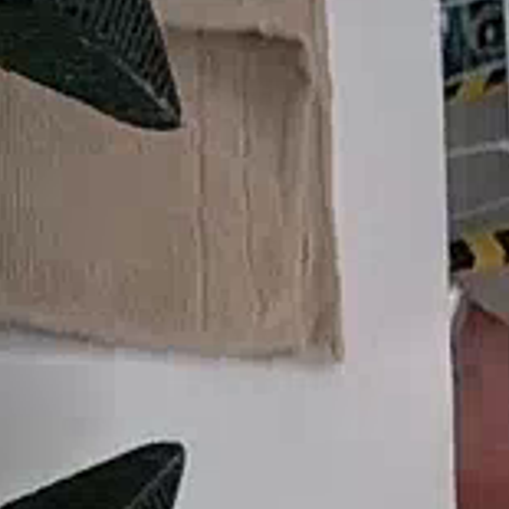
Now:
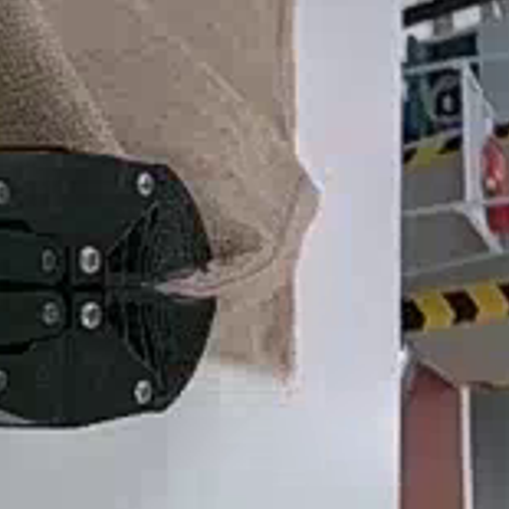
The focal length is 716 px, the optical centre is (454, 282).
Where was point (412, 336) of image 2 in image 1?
[462, 275]
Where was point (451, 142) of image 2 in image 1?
[495, 75]
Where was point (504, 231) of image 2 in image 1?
out of view
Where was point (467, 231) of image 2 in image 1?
out of view
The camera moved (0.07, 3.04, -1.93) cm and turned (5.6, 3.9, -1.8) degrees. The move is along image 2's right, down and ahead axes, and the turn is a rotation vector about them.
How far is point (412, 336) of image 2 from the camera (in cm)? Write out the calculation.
In image 1: (462, 275)
Lens distortion: small
Without the rotation = (462, 275) rotated by (-5.6, -3.9, 1.8) degrees = (412, 345)
Shift in y = 345 - 336 = 9 px, too small to triangulate
Depth by eye ~ 249.7 cm
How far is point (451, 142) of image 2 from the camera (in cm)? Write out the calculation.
In image 1: (495, 75)
Lens distortion: small
Without the rotation = (495, 75) rotated by (-5.6, -3.9, 1.8) degrees = (451, 150)
Shift in y = 150 - 142 = 8 px, too small to triangulate
Depth by eye ~ 260.4 cm
